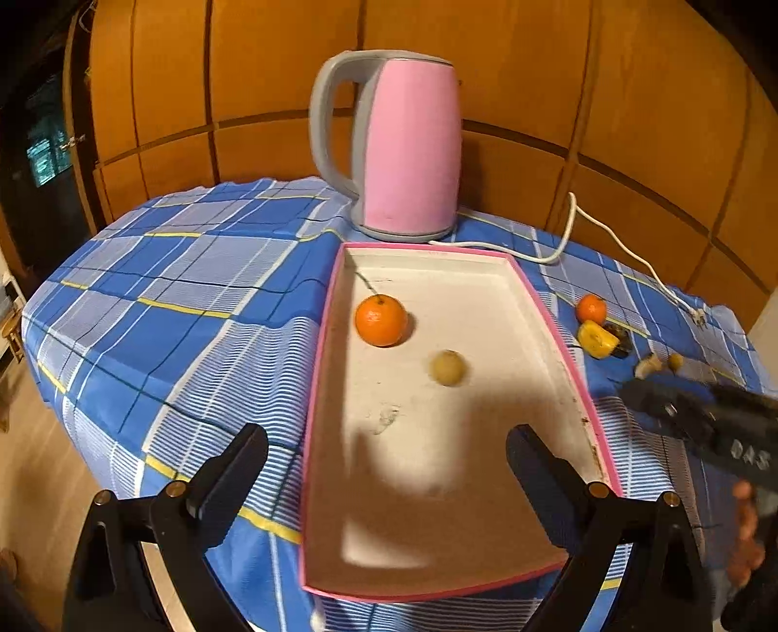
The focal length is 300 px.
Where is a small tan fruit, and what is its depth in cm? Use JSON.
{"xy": [447, 367], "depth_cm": 20.5}
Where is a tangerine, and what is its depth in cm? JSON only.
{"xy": [379, 317], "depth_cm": 21.8}
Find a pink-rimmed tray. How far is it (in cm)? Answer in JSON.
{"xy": [414, 507], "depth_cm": 15.1}
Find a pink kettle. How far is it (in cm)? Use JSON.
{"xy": [406, 137], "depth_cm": 27.1}
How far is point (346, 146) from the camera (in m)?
0.47
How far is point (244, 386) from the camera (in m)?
0.20
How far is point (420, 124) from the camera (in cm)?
26.3
